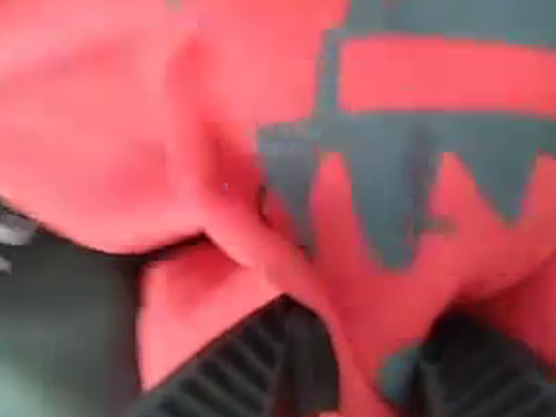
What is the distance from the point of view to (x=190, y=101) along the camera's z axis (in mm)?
124

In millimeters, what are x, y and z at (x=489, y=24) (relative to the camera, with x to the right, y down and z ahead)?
(27, -24, 108)

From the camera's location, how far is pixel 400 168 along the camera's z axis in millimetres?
114

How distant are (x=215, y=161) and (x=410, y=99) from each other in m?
0.03

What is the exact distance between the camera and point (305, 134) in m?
0.12

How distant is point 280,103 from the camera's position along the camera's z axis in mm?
118

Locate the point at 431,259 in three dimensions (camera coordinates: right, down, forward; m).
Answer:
(0.020, 0.007, 0.116)

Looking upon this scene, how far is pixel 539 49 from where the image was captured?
108 millimetres

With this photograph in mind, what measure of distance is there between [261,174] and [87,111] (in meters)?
0.04

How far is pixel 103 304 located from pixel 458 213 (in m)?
0.09

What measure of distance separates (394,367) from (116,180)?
0.06m

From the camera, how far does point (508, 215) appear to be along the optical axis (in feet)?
0.37

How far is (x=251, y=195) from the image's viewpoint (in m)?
0.12

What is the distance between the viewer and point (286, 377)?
0.12 m

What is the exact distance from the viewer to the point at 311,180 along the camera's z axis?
0.389ft

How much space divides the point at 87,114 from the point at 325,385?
0.06m

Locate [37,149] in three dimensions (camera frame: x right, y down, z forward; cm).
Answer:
(-3.9, -1.0, 15.1)
